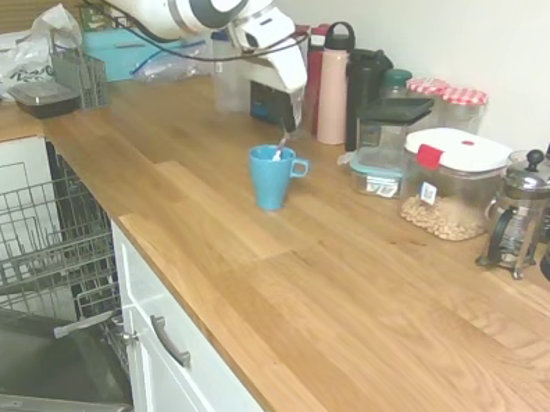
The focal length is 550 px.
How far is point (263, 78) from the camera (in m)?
0.920
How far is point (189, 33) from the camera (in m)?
0.820
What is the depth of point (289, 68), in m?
0.832
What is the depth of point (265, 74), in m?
0.898
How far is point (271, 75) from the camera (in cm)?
87.8
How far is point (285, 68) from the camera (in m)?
0.830
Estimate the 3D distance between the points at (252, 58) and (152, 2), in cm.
19.9
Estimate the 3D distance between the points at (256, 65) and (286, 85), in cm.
10.5
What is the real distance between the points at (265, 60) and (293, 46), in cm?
6.1
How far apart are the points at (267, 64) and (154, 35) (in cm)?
18.4
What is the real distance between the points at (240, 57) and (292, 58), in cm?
16.9
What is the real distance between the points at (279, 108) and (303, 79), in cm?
10.6
